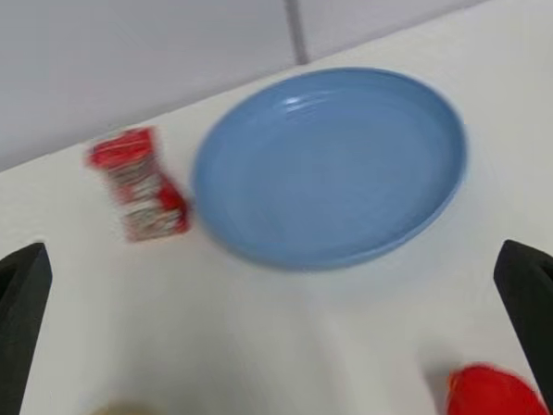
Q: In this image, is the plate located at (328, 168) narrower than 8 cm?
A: No.
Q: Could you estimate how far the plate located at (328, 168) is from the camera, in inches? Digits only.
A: 18.1
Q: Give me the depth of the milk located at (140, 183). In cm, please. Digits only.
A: 42.1
